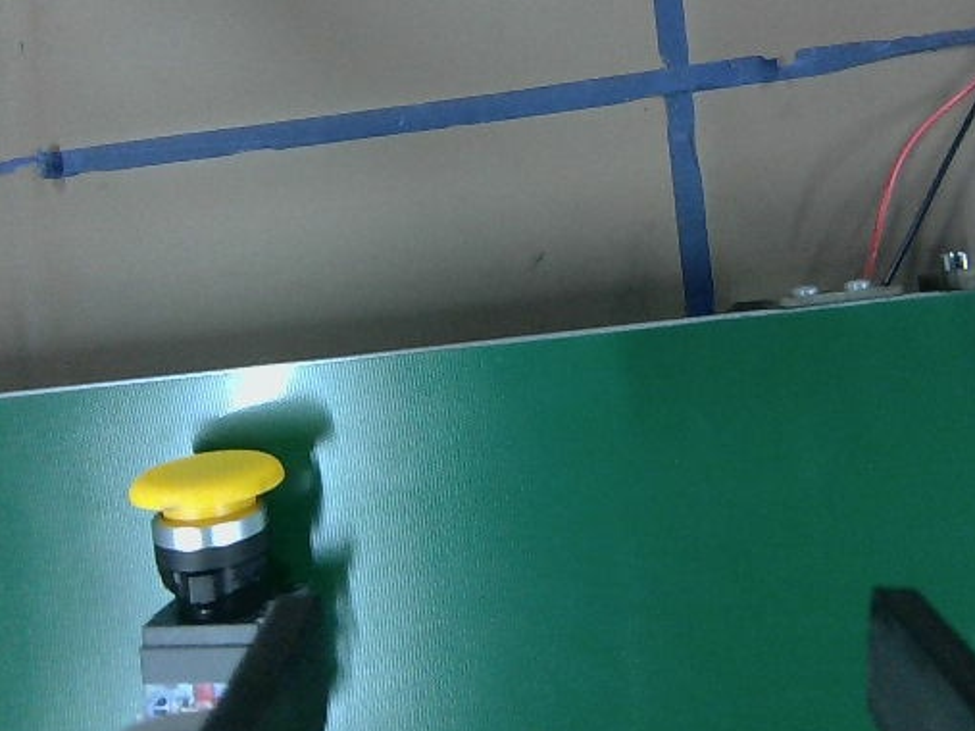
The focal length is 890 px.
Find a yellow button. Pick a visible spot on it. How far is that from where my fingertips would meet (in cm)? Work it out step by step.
Where the fingertips would meet: pixel (590, 612), depth ≈ 16.0 cm
Yellow button: pixel (202, 487), depth ≈ 24.5 cm
Forward = object depth - fingertip depth = 24.5 - 16.0 = 8.5 cm
Right of the fingertips ≈ -10.0 cm
Down from the fingertips ≈ -0.4 cm
Straight-line distance = √(forward² + right² + down²) = √(8.5² + (-10.0)² + (-0.4)²) = 13.1 cm
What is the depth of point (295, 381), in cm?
25.7
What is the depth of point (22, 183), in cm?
34.3
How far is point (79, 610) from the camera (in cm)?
26.5
